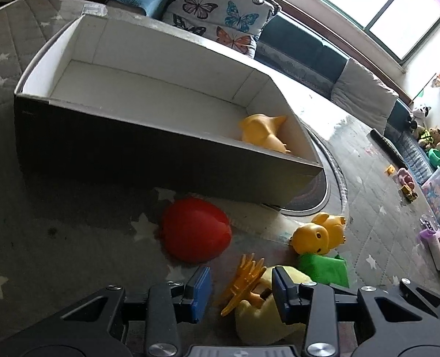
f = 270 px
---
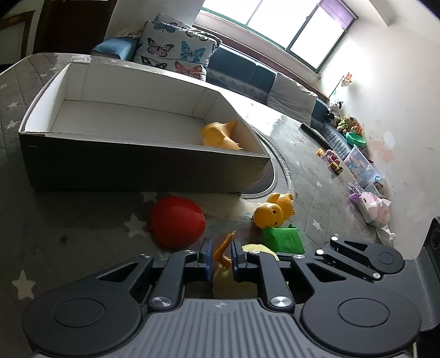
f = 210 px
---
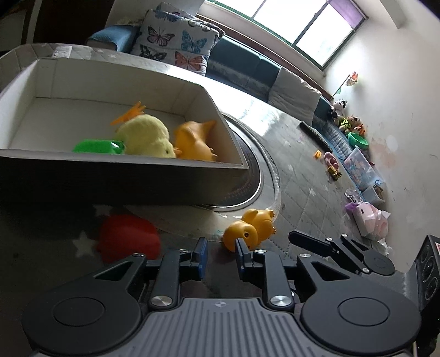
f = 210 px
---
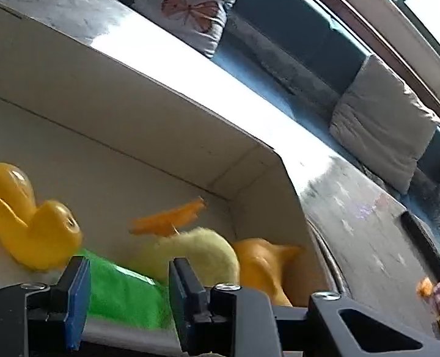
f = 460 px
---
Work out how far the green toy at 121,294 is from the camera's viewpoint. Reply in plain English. The distance between the camera and the green toy at 121,294 comes out to 21.9 cm.
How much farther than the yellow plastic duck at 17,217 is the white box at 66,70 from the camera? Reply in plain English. The distance from the camera to the white box at 66,70 exceeds that to the yellow plastic duck at 17,217 by 7.7 cm.
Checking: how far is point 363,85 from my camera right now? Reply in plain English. The estimated depth of point 363,85 from the camera is 205.7 cm.
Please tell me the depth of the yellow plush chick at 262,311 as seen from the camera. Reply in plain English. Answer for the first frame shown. The distance between the camera and the yellow plush chick at 262,311 comes out to 14.8 cm.
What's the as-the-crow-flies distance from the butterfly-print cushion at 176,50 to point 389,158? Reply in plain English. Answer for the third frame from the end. The distance separating the butterfly-print cushion at 176,50 and point 389,158 is roughly 227.1 cm.
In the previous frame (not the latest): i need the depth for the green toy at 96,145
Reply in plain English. Seen from the camera, the green toy at 96,145 lies at a depth of 16.9 cm.
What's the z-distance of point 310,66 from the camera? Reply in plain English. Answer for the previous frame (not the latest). From the lens, point 310,66 is about 225.1 cm away.
